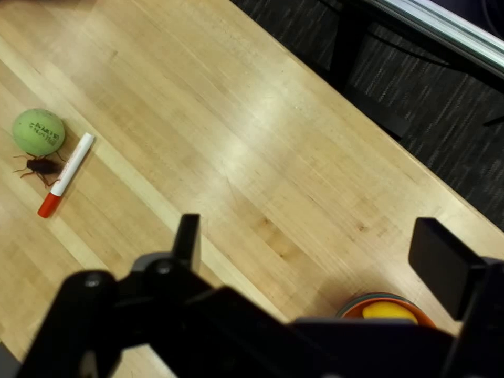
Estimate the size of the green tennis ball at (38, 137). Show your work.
Physical size ≈ 6.2 cm
Opposite edges: (38, 108), (38, 155)
Size in the image = 155 - 108 = 47 px
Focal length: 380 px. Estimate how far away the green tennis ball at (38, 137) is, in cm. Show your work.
Distance = focal length × physical size / size in the image = 380 × 6.2 / 47 = 50.1 cm
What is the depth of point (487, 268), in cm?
11.9
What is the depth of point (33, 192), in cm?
57.1
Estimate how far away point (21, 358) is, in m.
0.57
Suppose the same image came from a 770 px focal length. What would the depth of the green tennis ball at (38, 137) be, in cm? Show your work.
Distance = focal length × physical size / size in the image = 770 × 6.2 / 47 = 101.6 cm
